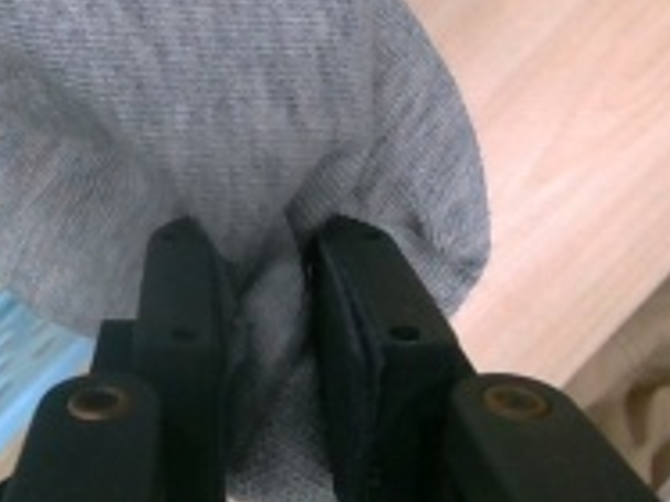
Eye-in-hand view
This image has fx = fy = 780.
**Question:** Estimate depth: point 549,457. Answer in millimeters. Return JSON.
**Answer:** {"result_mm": 69}

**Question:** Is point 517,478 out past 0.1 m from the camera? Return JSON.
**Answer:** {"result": false}

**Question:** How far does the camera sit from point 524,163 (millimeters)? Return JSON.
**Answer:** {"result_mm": 302}

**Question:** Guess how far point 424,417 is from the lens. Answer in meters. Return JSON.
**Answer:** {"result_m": 0.082}

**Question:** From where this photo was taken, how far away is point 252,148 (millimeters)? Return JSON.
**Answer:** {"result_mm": 98}

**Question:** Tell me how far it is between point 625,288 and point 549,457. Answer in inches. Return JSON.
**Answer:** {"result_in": 10.9}

